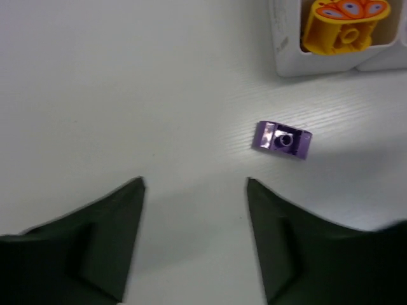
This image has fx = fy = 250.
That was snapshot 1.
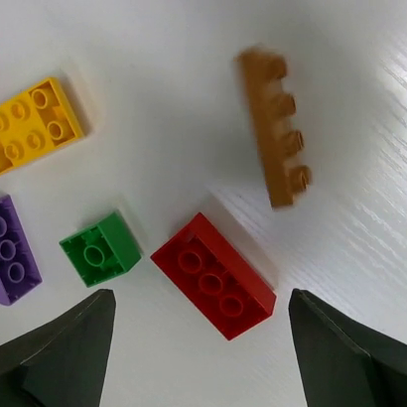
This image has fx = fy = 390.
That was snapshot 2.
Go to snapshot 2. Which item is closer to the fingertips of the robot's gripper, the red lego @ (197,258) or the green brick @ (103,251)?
The red lego

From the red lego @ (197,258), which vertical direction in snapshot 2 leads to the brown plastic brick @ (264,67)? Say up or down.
Up

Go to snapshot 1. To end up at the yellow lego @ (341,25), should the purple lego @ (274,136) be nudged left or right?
Right

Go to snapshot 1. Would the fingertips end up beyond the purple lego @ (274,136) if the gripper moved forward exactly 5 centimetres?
No

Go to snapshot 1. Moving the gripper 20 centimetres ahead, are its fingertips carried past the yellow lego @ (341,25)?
Yes

